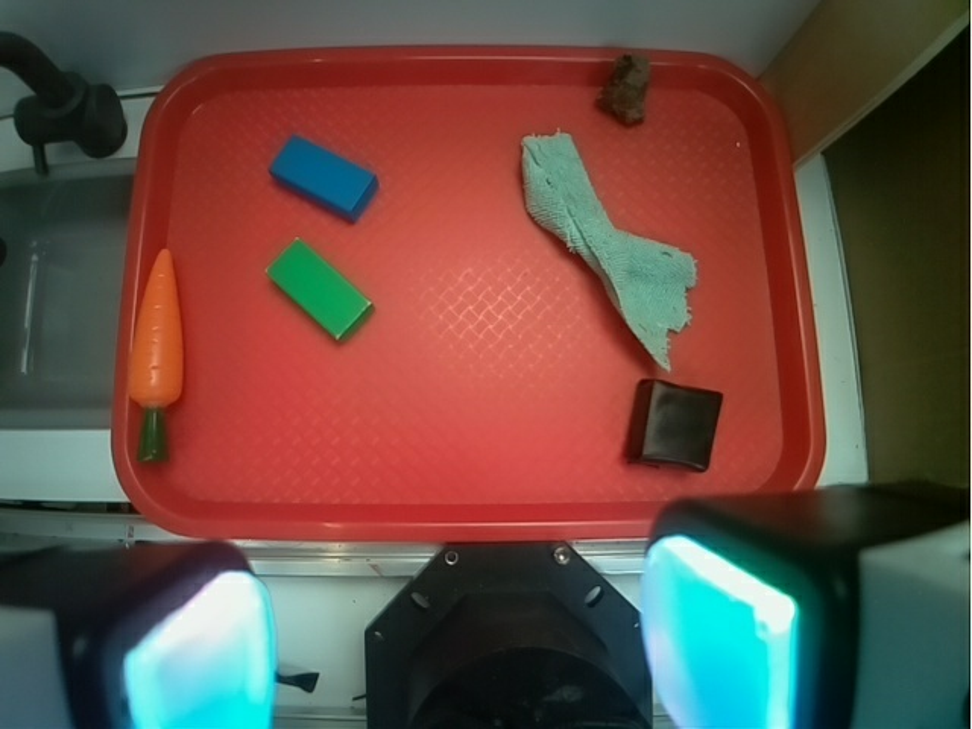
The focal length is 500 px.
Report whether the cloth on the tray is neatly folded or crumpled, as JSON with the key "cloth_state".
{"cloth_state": "crumpled"}
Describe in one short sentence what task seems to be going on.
The robot seems to be getting ready to pick up or sort the objects on a red tray.
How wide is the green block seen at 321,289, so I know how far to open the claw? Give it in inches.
The green block seen at 321,289 is approximately 1.2 inches in width.
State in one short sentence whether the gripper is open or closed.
The gripper is open.
